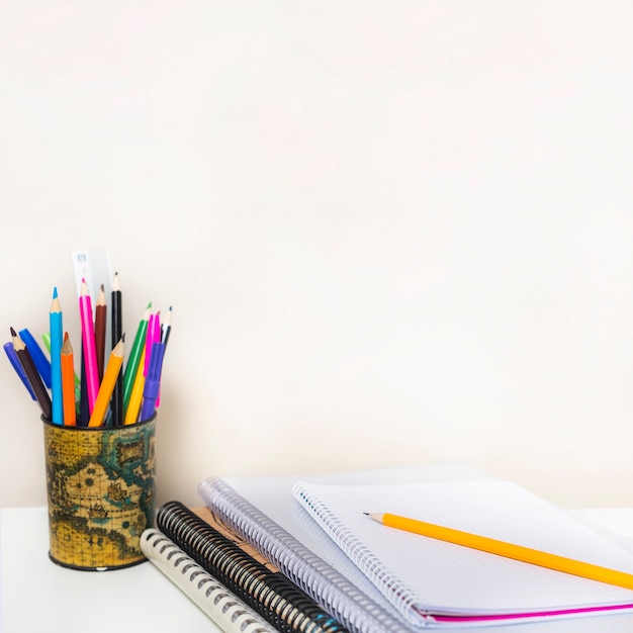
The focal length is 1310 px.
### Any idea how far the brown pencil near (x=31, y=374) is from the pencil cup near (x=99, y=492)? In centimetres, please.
I get 9.2 centimetres.

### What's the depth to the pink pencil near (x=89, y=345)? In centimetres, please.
It's about 89.0 centimetres away.

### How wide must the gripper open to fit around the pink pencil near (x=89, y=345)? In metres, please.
The pink pencil near (x=89, y=345): about 0.008 metres.

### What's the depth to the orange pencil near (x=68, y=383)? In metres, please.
Looks like 0.868 metres.

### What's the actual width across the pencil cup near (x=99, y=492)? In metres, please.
Best guess: 0.073 metres.

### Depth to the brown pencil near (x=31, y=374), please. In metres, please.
0.884 metres.

